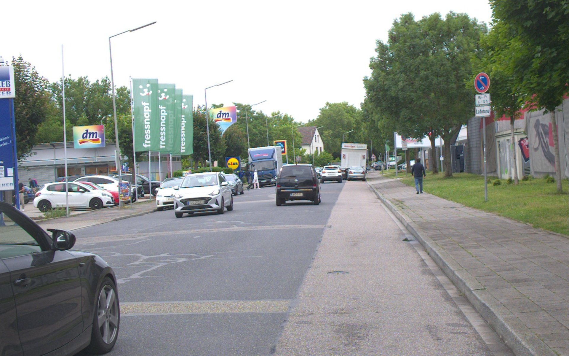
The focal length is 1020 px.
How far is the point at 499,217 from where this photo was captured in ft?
76.2

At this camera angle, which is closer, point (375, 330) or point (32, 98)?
point (375, 330)

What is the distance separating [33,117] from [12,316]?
38232 millimetres

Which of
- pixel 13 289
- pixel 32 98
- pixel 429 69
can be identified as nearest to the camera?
pixel 13 289

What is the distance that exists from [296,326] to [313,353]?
54.8 inches

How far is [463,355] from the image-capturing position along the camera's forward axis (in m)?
8.16

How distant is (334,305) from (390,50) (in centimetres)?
5353

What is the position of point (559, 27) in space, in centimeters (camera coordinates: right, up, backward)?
(521, 274, -1910)

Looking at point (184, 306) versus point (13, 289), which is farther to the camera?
point (184, 306)

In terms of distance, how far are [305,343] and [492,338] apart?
1.71 m

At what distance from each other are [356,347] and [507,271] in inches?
188

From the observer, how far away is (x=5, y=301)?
19.9 feet

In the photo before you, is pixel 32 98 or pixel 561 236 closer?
pixel 561 236

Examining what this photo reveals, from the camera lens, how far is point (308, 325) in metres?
9.50

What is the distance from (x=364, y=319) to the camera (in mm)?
9896

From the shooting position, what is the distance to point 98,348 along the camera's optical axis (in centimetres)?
777

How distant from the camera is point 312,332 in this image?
30.2 feet

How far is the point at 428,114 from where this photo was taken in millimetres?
64986

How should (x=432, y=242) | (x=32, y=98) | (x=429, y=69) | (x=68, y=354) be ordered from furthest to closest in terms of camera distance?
1. (x=429, y=69)
2. (x=32, y=98)
3. (x=432, y=242)
4. (x=68, y=354)

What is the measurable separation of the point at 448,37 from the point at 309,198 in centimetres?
2545

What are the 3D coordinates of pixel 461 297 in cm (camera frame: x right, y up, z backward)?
(207, -142, -1178)

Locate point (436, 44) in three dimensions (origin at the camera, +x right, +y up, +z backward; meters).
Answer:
(9.20, 7.73, -60.62)

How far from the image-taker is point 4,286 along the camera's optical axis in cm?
621
